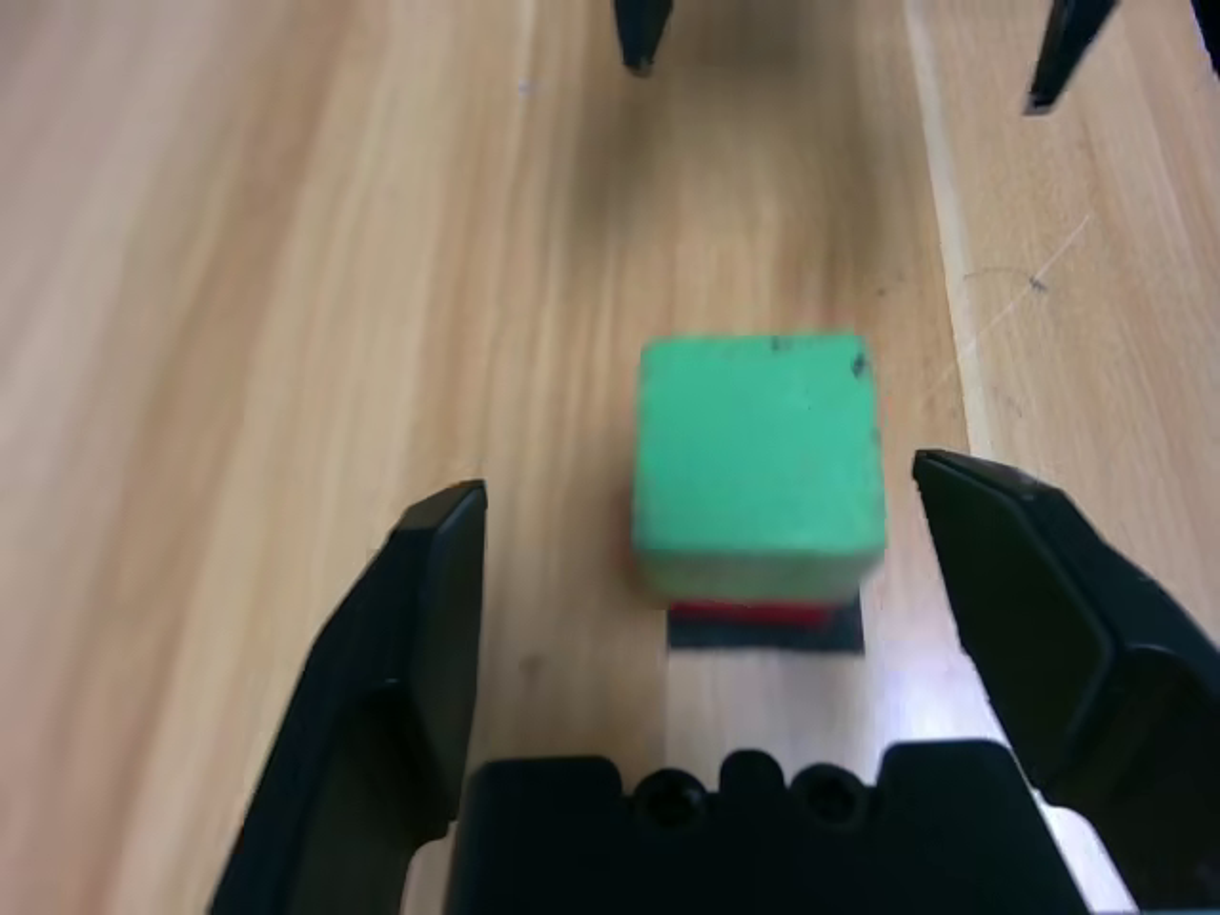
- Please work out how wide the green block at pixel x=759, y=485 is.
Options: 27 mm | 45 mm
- 45 mm
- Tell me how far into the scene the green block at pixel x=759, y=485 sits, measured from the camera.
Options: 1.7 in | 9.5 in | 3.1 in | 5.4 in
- 5.4 in
